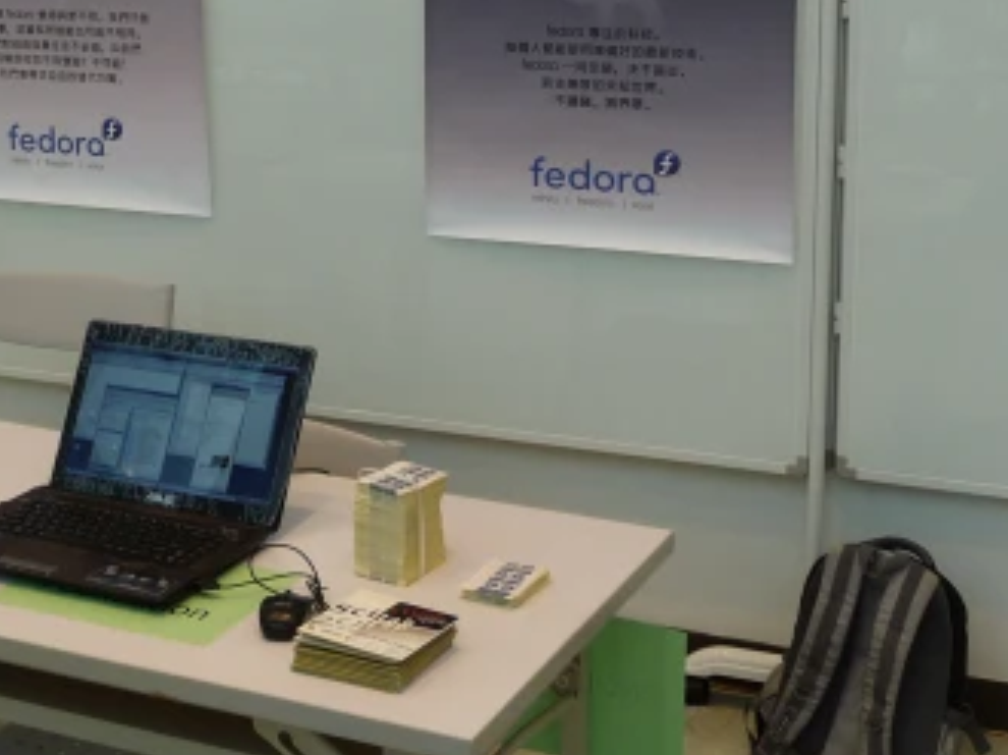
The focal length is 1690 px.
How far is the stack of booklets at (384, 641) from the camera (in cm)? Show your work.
Edges: (303, 625), (442, 655)
Real span ≈ 15.4 cm
Span in pixels = sqrt((442 - 303)^2 + (655 - 625)^2) = 142 px
Distance = focal length * real span / span in pixels = 1690 * 15.4 / 142 = 183.3 cm
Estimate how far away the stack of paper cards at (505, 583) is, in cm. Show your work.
Edges: (461, 596), (549, 570)
Real span ≈ 11.0 cm
Span in pixels = sqrt((549 - 461)^2 + (596 - 570)^2) = 92 px
Distance = focal length * real span / span in pixels = 1690 * 11.0 / 92 = 202.1 cm
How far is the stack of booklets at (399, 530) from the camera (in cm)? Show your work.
Edges: (399, 460), (399, 587)
Real span ≈ 15.5 cm
Span in pixels = 587 - 460 = 127 px
Distance = focal length * real span / span in pixels = 1690 * 15.5 / 127 = 206.3 cm
